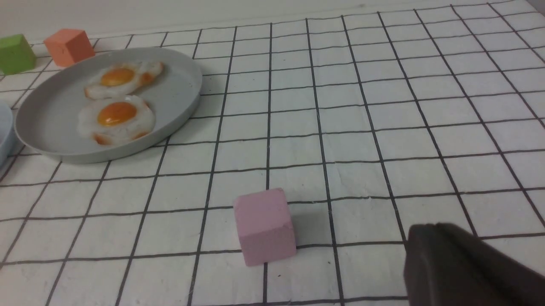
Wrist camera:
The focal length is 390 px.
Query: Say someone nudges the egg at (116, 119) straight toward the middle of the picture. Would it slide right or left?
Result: right
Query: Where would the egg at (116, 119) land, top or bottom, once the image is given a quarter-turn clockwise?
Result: top
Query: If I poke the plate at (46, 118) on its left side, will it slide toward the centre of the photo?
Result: yes
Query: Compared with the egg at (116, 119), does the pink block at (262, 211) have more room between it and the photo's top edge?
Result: yes
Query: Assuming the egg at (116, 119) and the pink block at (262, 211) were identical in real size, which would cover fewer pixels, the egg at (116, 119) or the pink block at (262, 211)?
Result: the egg
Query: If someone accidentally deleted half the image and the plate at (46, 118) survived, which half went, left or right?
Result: right
